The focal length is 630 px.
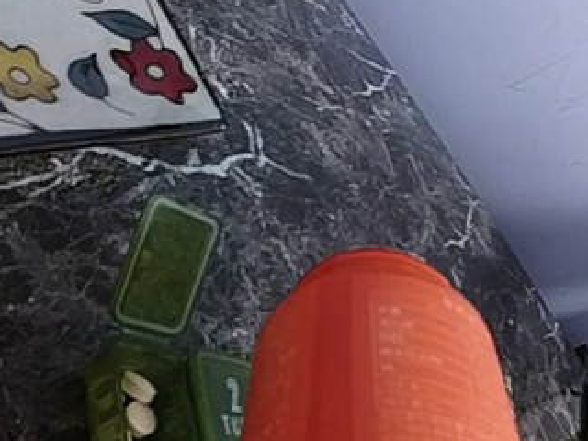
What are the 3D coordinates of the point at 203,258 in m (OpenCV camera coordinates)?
(-0.029, 0.012, 0.196)

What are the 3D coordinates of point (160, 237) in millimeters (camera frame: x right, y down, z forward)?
(-40, 5, 188)

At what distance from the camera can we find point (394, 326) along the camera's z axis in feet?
0.344

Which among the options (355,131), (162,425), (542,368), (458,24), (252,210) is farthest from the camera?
(458,24)

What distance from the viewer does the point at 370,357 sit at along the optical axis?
0.098 metres

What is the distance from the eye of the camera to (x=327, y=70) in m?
0.523

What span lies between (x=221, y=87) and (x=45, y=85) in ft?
0.476

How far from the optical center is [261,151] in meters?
0.355

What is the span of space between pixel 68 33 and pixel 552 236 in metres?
0.638

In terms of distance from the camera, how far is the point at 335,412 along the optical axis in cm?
8.9

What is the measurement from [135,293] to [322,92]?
0.327m

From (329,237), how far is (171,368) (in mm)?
186

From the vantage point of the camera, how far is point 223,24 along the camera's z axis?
1.330 feet

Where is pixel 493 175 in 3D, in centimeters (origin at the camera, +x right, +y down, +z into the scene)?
(24.5, -5.7, 75.1)

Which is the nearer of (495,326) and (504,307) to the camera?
(495,326)

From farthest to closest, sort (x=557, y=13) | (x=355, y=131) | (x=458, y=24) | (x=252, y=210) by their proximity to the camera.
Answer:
(x=458, y=24)
(x=557, y=13)
(x=355, y=131)
(x=252, y=210)

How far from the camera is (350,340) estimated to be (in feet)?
0.336

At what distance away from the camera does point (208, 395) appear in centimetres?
18.6

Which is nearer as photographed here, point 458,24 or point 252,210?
point 252,210

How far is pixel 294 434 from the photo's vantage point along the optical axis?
8.9 centimetres

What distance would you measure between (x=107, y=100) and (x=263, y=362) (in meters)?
0.167

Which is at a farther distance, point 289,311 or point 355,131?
point 355,131

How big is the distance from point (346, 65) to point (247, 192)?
0.966 feet
